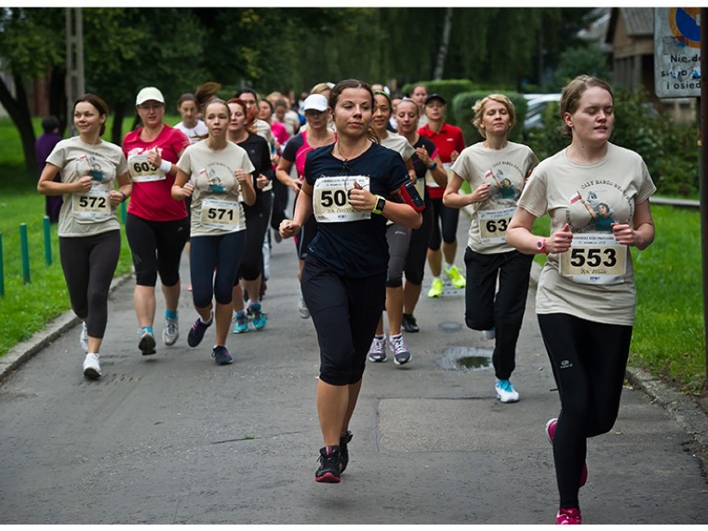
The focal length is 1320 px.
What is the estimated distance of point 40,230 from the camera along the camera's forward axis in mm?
21693

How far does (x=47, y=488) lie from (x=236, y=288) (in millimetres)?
4581

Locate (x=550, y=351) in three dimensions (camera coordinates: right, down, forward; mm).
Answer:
(818, 357, 5495)

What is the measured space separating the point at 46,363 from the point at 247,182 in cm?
214

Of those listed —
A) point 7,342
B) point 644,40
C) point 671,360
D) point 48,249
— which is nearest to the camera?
point 671,360

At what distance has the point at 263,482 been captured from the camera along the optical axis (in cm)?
624

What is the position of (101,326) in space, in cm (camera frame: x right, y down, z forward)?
(-179, 44, 932)

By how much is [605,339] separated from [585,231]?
1.49ft

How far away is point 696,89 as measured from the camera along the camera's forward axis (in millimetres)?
8722

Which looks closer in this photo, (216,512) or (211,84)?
(216,512)

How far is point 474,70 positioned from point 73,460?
58.1 meters

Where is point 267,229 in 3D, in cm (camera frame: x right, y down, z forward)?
(-76, -32, 1152)

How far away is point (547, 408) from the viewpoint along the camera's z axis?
26.4ft

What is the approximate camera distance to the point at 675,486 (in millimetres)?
6114

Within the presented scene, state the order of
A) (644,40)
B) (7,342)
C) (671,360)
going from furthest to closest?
1. (644,40)
2. (7,342)
3. (671,360)

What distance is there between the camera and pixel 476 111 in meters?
8.57

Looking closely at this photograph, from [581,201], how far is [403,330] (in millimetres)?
5745

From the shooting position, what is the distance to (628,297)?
5463 mm

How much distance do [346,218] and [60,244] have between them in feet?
12.4

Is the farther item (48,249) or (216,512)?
(48,249)

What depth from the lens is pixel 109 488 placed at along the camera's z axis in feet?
20.3

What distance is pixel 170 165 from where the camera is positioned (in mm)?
9630
